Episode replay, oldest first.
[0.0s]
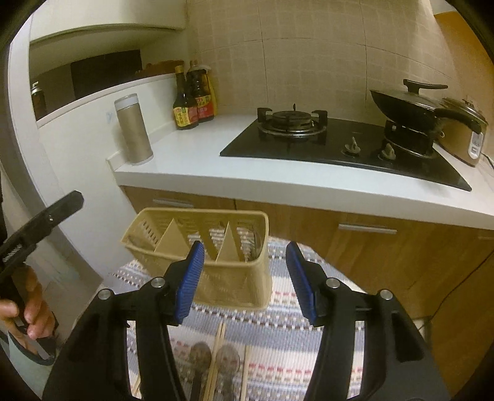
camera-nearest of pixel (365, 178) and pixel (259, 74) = pixel (365, 178)
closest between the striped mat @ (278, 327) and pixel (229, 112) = striped mat @ (278, 327)
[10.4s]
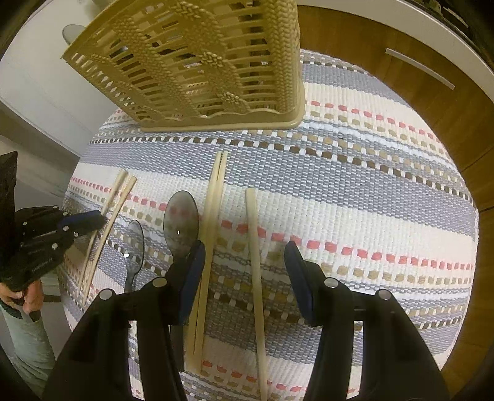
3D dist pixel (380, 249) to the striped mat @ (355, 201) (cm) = 4.2
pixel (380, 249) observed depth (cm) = 11.1
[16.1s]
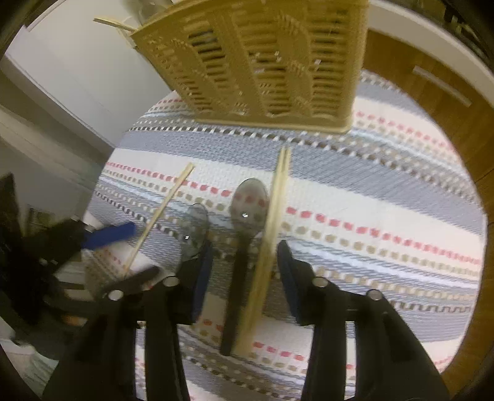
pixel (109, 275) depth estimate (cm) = 20.0
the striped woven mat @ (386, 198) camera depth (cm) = 13.8
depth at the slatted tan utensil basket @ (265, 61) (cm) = 11.1
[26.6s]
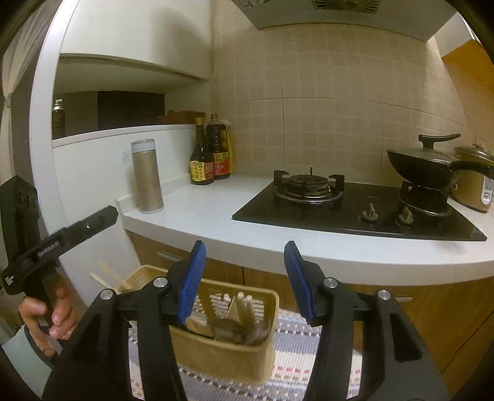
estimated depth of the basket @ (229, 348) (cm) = 12.1
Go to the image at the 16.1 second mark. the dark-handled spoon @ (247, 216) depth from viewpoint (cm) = 17.1
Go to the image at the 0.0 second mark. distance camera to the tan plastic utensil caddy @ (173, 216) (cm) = 25.2
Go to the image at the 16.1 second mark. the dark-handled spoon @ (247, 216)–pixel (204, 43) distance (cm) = 15.0
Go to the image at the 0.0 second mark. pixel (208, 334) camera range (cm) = 23.4
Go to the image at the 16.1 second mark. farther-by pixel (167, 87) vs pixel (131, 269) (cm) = 30.4
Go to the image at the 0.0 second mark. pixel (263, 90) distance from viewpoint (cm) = 75.2
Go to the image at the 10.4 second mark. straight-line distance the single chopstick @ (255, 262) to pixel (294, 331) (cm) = 6.2
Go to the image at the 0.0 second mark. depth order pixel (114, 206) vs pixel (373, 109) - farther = pixel (373, 109)
